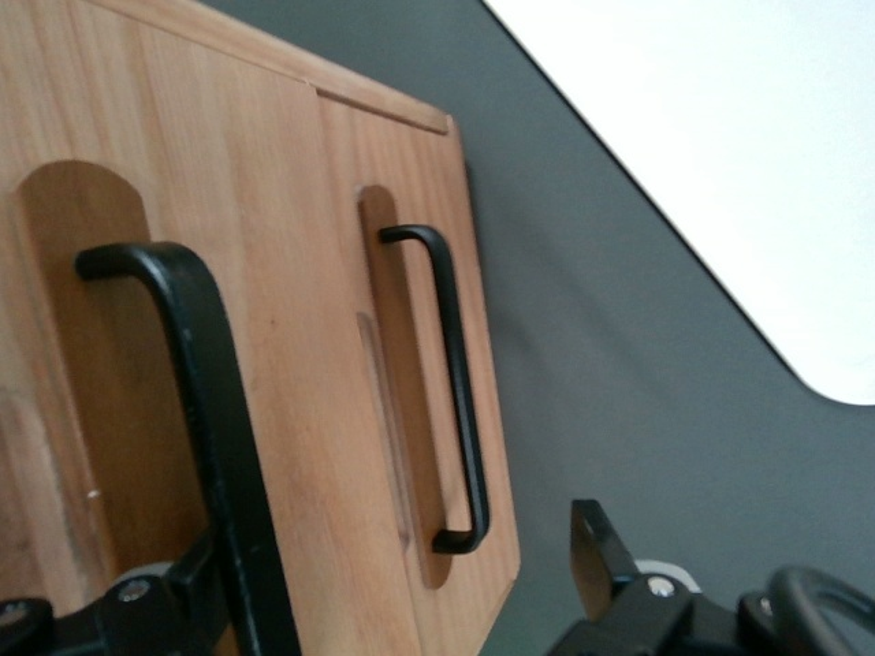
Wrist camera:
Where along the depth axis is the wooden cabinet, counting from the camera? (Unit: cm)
16.9 cm
